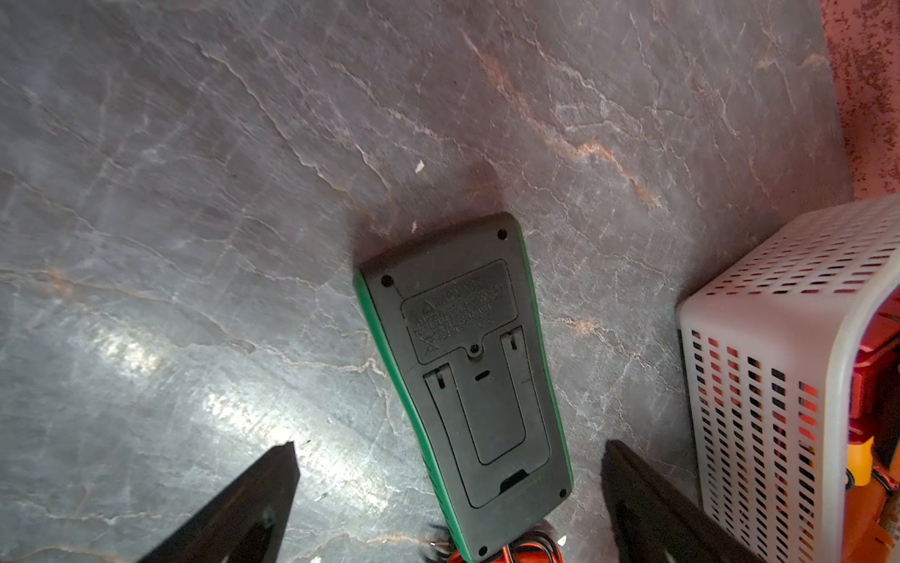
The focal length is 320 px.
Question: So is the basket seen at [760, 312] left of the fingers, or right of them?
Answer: The answer is right.

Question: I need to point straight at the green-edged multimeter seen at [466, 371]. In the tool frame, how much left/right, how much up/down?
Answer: The gripper should go 10 mm to the right and 21 mm down.

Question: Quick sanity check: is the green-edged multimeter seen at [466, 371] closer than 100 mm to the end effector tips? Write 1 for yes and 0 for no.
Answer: 1

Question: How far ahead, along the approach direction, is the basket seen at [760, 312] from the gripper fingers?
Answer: Estimated 109 mm.

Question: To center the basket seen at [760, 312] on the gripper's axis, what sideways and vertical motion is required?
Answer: To center the basket seen at [760, 312] on the tool axis, the gripper moves 201 mm to the right and 21 mm down.

